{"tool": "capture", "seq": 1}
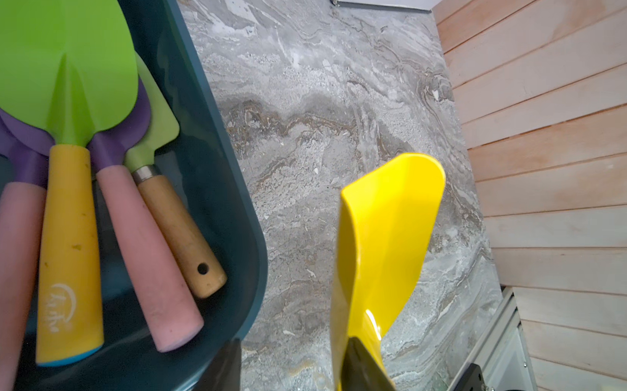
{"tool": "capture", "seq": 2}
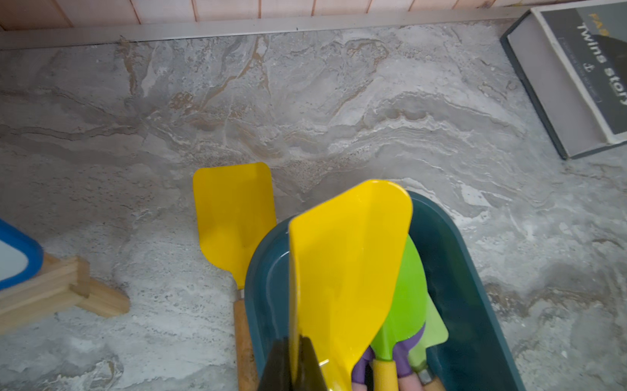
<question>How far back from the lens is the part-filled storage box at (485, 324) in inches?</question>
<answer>About 7.6 inches</answer>
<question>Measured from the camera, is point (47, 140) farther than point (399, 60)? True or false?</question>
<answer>False</answer>
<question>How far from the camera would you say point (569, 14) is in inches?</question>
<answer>About 13.4 inches</answer>
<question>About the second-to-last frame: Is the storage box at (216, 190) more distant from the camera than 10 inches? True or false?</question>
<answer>False</answer>
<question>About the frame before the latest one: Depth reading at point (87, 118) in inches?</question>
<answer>About 5.4 inches</answer>
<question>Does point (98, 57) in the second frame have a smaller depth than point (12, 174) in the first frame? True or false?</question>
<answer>False</answer>
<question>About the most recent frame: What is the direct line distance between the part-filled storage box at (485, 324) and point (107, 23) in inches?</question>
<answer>About 16.9 inches</answer>
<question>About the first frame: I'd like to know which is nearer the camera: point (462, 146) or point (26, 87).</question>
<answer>Point (26, 87)</answer>
